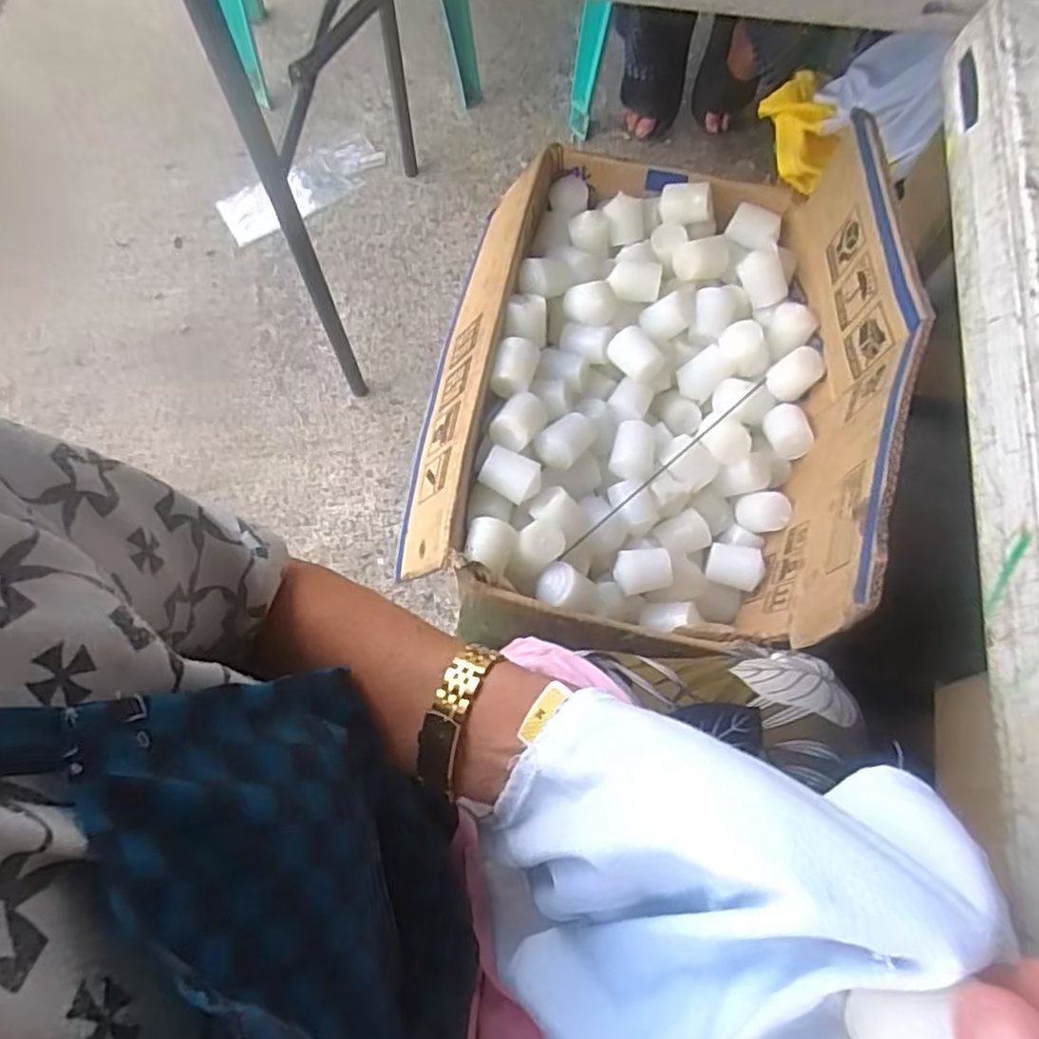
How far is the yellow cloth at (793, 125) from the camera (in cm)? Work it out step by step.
Edges: (777, 88), (811, 194)
Physical size ≈ 15.5 cm
Size in the image = √((811 - 777)² + (194 - 88)²) = 111 px
Focal length ≈ 680 px
Depth = focal length × physical size / size in the image = 680 × 15.5 / 111 = 95.0 cm
